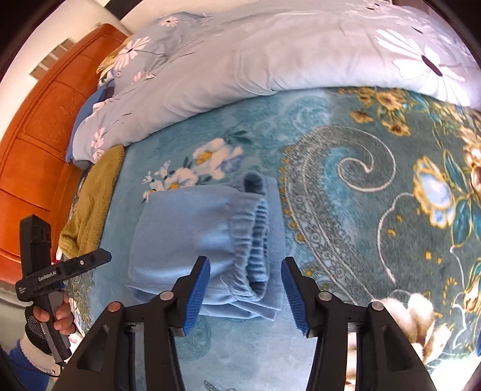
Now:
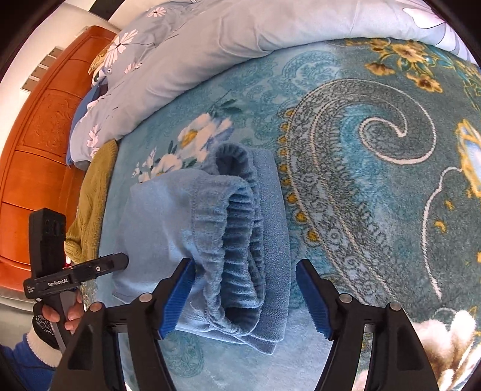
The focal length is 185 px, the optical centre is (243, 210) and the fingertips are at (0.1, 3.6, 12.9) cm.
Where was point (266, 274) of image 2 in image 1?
[270, 261]
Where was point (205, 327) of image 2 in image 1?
[225, 300]
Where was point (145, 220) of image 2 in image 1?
[172, 222]
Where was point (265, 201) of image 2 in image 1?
[271, 212]
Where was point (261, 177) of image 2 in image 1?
[270, 196]
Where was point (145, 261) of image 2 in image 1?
[167, 254]
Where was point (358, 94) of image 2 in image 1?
[340, 139]
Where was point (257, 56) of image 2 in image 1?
[266, 94]
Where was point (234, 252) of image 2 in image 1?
[256, 240]
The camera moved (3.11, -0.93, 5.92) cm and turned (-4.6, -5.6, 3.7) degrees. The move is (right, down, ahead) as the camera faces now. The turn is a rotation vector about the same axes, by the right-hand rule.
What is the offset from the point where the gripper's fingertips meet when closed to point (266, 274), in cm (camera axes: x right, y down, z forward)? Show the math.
Same point in image 1: (270, 261)
Lens distortion: small
With the camera's turn undone = (270, 261) rotated by (4.6, 5.6, -3.7) degrees = (291, 244)
Disparity in y = 244 - 274 = -30 px
Pixels from centre = 244 - 210 = 34 px
Depth = (focal length · move down - pixels from centre · move ahead) / disparity = (185 · (-0.93) - 34 · 5.92) / (-30) = (-172.05 - 201.28) / (-30) = -373.33 / (-30) = 12.4 cm
Right of the camera ≈ 1.6 cm
Down from the camera ≈ 4.5 cm
Offset = (right, down, depth) - fingertips = (1.6, 4.5, 12.4) - (0.1, 3.6, 12.9) = (1.5, 0.9, -0.5) cm
Between the fingers? yes
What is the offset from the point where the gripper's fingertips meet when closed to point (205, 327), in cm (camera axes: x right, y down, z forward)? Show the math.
Same point in image 1: (225, 300)
Lens distortion: too large to triangulate
Estimated depth ≈ 11.0 cm
Right of the camera ≈ -2.7 cm
Down from the camera ≈ 8.2 cm
Offset = (right, down, depth) - fingertips = (-2.7, 8.2, 11.0) - (0.1, 3.6, 12.9) = (-2.8, 4.6, -1.9) cm
Between the fingers? no
